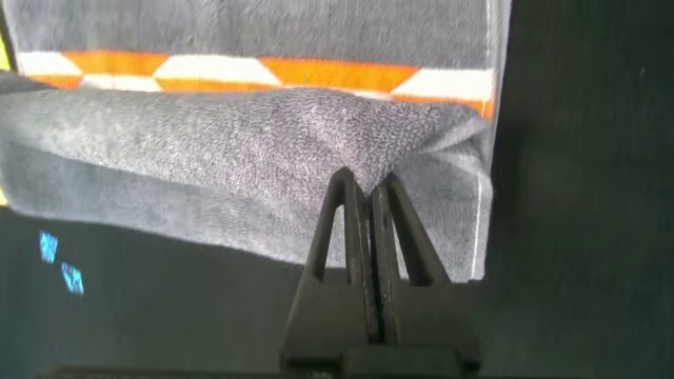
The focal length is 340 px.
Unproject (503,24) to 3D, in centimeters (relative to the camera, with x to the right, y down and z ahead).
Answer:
(8.6, -8.5, 17.1)

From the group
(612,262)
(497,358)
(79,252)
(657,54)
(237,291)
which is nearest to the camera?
(657,54)

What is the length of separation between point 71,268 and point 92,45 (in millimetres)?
206

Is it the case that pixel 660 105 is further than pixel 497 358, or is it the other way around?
pixel 497 358

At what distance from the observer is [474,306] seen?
0.702 ft

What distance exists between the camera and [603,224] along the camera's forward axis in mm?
183

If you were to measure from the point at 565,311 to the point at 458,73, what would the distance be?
15.2cm

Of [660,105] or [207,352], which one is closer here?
[660,105]

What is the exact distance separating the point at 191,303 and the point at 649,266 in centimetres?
30.8

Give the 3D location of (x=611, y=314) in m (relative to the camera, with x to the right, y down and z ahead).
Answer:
(0.158, 0.069, 0.193)

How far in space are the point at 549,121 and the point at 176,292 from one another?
291mm

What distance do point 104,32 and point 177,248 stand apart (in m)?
0.159

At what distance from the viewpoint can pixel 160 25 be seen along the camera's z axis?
20.8cm

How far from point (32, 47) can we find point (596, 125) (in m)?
0.363

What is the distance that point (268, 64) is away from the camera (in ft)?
0.644

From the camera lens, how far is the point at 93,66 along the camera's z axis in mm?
229

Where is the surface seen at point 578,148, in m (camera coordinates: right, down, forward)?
(0.128, -0.023, 0.177)

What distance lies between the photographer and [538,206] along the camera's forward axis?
189 millimetres

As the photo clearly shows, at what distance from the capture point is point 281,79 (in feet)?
0.644

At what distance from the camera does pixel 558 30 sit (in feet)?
0.548

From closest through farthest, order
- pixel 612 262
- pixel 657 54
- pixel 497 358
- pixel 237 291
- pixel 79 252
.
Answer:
pixel 657 54, pixel 612 262, pixel 497 358, pixel 237 291, pixel 79 252

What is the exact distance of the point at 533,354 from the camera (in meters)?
0.211
